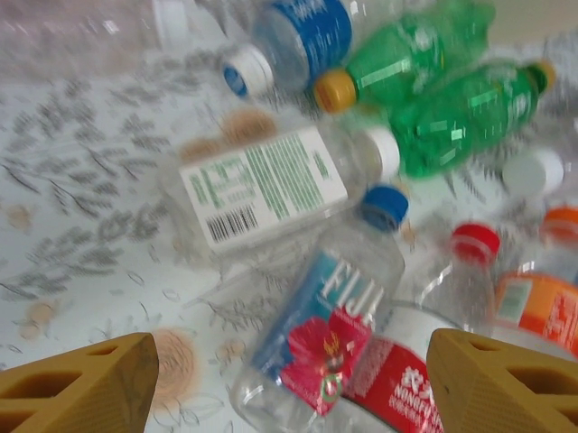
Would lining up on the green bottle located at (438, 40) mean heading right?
yes

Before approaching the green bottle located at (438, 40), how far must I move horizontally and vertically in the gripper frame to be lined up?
right 10.6 cm; up 7.8 cm

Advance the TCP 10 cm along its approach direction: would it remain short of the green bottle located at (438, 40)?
yes

